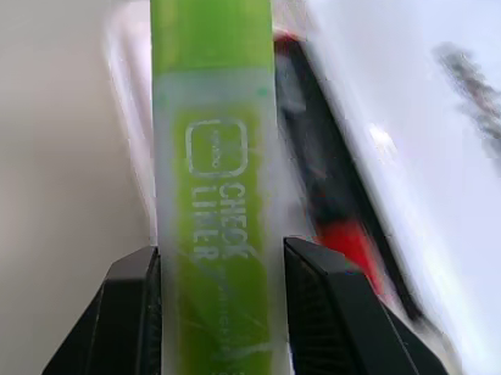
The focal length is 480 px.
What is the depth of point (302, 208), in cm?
19.6
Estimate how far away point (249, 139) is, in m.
0.088
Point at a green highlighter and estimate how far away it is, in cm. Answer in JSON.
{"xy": [213, 203], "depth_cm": 8.8}
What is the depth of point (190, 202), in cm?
8.9
